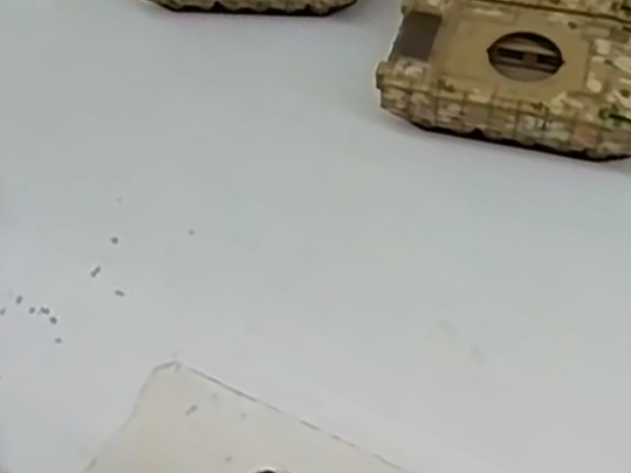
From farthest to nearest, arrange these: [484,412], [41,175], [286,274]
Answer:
[41,175] → [286,274] → [484,412]

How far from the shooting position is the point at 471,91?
0.983ft

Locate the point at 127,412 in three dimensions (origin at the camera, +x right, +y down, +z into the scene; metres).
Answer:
(-0.055, 0.051, 0.270)

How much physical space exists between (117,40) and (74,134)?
0.165ft

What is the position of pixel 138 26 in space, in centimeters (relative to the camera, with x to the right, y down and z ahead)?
(-7.1, -8.5, 36.5)

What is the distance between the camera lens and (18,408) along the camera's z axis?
10.82 inches

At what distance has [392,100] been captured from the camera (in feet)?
1.008

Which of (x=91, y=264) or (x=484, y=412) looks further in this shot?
(x=91, y=264)

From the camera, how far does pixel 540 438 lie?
260 mm

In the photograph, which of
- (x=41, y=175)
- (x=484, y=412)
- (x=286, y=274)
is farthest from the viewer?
(x=41, y=175)

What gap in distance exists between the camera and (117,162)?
1.071 feet

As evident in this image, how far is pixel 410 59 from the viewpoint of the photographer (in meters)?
0.308

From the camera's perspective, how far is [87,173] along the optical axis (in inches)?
12.72

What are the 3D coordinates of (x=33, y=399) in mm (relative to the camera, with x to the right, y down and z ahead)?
(-84, 48, 275)

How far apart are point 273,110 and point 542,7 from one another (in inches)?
4.07

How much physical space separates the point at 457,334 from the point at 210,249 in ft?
0.277

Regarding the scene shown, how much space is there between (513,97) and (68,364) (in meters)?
0.164

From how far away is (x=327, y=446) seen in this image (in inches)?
10.28

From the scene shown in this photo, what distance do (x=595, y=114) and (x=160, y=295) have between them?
0.494 ft

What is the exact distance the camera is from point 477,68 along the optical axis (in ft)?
1.000

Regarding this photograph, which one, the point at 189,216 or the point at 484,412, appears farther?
the point at 189,216

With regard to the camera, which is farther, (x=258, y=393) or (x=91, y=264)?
(x=91, y=264)

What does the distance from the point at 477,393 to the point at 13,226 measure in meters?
0.165
